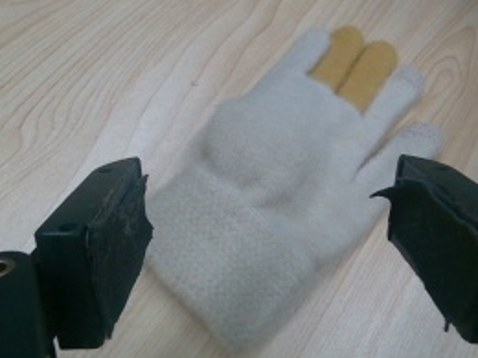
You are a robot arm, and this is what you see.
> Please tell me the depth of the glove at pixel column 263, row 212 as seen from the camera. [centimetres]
18.0 cm
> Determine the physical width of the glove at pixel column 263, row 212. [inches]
3.6 in
